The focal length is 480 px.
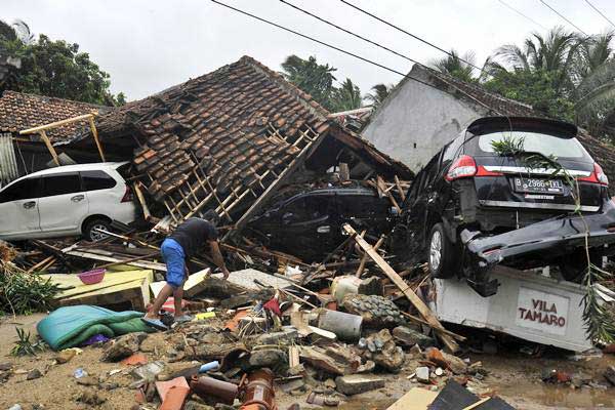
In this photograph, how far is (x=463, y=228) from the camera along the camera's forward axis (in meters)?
5.11

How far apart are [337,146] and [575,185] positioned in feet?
26.0

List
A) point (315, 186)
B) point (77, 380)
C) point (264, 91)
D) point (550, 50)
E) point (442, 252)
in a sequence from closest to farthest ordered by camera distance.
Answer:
point (77, 380) → point (442, 252) → point (315, 186) → point (264, 91) → point (550, 50)

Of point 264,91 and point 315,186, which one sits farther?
point 264,91

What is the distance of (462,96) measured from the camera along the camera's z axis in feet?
53.8

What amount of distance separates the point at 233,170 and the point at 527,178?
6805 millimetres

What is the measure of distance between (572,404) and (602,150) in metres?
16.9

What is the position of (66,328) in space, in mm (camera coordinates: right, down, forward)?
(-2713, 1388, 5395)

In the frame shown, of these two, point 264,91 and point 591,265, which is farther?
point 264,91

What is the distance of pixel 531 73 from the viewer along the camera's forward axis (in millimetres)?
24641

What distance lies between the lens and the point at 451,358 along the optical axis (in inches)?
202

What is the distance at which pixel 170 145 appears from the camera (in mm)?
11523

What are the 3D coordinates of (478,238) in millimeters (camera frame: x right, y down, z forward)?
(1718, 335, 4832)

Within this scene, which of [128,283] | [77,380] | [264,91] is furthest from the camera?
[264,91]

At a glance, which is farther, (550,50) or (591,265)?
(550,50)

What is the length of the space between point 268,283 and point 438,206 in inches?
124

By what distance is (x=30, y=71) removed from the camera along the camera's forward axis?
79.9 ft

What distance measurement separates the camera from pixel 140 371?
4379 mm

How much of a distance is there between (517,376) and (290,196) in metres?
6.26

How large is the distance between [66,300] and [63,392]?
10.2 ft

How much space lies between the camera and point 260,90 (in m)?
14.2

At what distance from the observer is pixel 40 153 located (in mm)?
17688

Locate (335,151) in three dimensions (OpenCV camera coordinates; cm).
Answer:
(75, -142, 1269)
